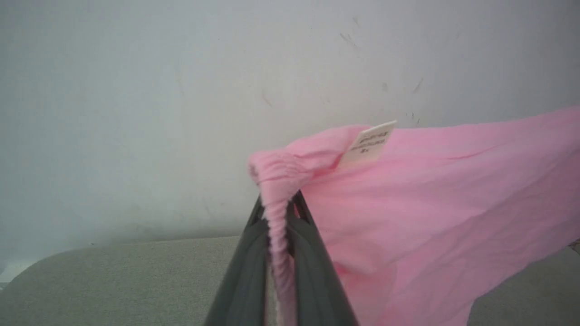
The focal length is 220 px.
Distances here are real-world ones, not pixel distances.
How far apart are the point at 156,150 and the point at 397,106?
0.434m

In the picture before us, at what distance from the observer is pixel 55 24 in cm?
27.5

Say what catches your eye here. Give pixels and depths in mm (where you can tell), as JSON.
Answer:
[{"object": "small white label", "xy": [368, 143]}, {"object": "pale grey-white wall", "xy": [181, 91], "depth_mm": 343}]

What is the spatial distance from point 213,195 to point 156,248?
0.146 metres

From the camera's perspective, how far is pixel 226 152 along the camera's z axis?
16.35 inches

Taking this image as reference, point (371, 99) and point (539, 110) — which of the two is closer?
point (371, 99)

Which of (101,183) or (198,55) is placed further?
(101,183)

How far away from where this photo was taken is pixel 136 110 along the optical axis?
0.354 meters

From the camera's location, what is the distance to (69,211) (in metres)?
0.471

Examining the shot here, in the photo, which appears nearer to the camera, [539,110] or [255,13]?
[255,13]

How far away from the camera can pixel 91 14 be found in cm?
27.4

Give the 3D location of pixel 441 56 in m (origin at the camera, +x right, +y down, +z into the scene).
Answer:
(0.239, -0.158, 0.345)

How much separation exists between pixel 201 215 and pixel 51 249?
0.280 m

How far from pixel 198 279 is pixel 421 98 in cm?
45.9

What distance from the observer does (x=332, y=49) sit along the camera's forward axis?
12.83 inches

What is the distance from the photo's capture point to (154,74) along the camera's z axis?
325 mm

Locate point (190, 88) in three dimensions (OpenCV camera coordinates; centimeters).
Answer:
(-15.1, -10.6, 34.1)

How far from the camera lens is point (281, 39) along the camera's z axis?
312 millimetres
